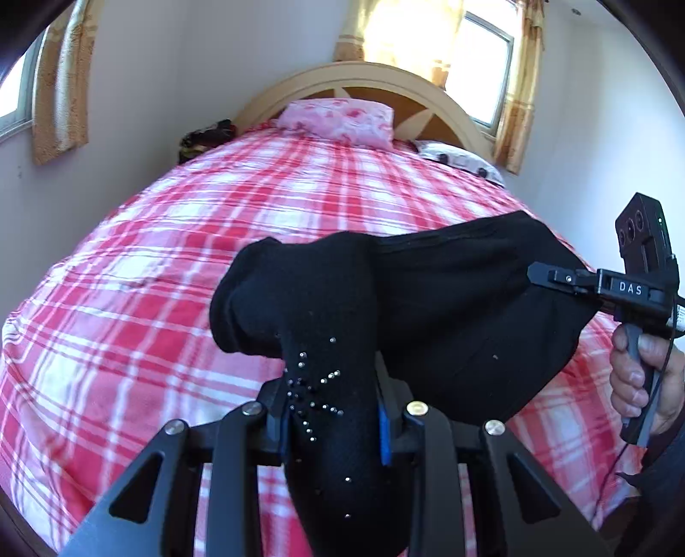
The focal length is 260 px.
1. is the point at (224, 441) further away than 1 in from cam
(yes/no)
yes
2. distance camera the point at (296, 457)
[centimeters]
approximately 7.5 cm
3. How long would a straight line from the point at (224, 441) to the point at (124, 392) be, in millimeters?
approximately 153 mm
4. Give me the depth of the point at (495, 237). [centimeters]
approximately 19.4 cm
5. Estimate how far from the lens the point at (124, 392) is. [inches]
approximately 5.5 in
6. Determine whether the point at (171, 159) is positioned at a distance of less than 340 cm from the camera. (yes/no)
yes
